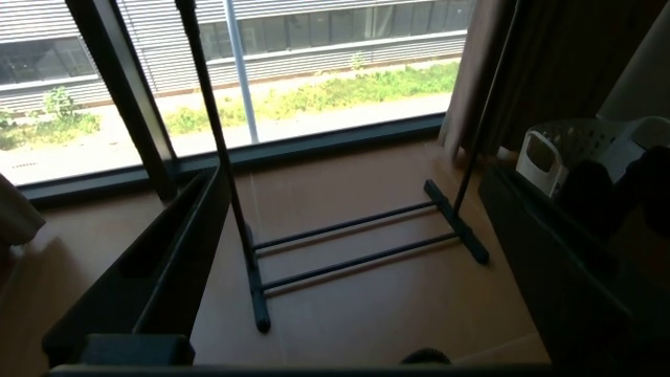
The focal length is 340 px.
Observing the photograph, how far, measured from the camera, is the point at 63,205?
53.63 inches

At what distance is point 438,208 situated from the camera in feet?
4.534
